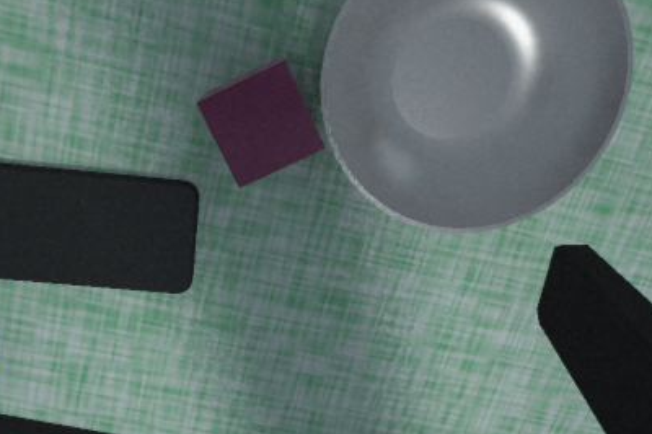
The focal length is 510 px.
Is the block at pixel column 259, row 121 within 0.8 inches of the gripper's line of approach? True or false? false
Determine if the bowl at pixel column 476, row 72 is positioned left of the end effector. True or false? false
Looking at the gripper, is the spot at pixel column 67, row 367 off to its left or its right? The answer is left.
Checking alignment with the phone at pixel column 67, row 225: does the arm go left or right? It's left for the phone at pixel column 67, row 225.
